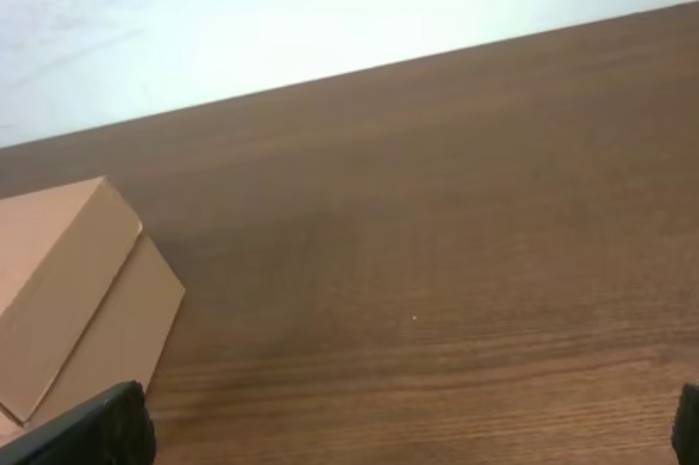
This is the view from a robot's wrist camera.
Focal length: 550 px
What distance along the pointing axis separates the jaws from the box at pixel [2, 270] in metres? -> 0.150 m
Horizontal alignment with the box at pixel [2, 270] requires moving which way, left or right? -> Left
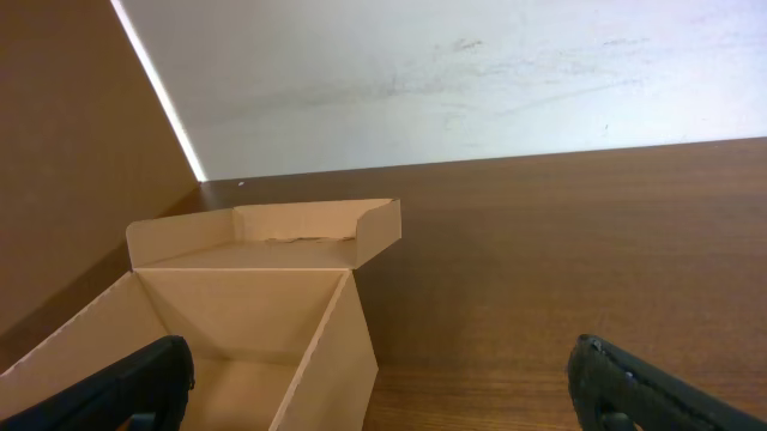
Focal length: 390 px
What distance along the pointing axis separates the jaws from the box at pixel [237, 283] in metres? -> 0.171 m
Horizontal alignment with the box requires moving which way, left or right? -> Left
